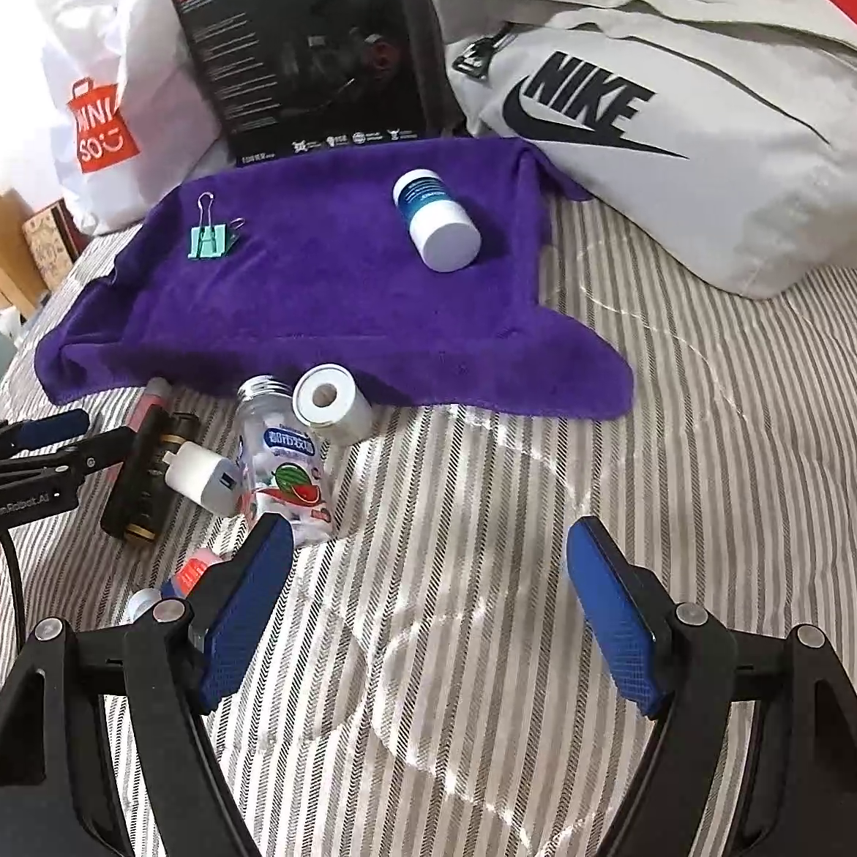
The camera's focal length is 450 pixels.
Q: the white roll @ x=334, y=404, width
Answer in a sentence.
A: My estimate is 2.9 cm.
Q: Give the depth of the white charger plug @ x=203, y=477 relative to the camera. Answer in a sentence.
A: It's 18.6 cm away.
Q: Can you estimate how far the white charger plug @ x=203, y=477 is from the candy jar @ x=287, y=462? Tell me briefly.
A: ~4.6 cm
